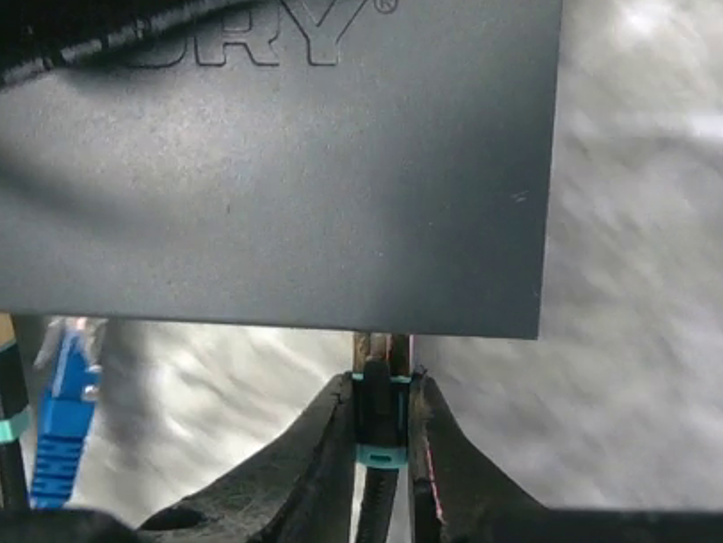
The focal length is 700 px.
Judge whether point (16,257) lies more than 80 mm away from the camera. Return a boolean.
true
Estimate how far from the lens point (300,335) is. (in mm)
It's 152 mm away.
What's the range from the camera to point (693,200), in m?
Estimated at 0.130 m.
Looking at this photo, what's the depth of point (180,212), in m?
Estimated at 0.118 m.
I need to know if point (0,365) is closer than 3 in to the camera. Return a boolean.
false
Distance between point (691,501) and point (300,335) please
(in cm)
Straight line: 9.3 cm.
